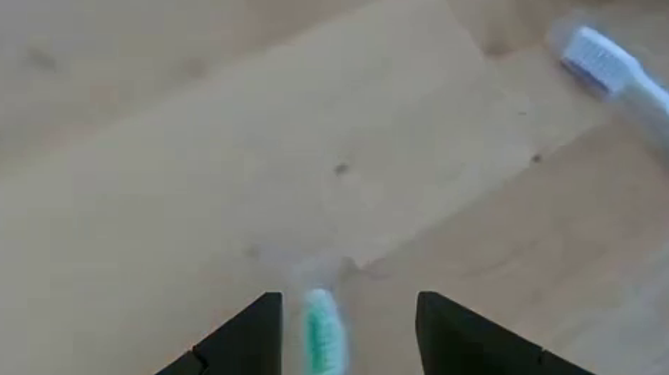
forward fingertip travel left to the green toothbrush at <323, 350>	3.7 centimeters
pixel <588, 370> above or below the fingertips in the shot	below
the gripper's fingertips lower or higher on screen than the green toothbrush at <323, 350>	higher
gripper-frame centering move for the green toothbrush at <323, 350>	0.4 centimeters left; 3.8 centimeters down
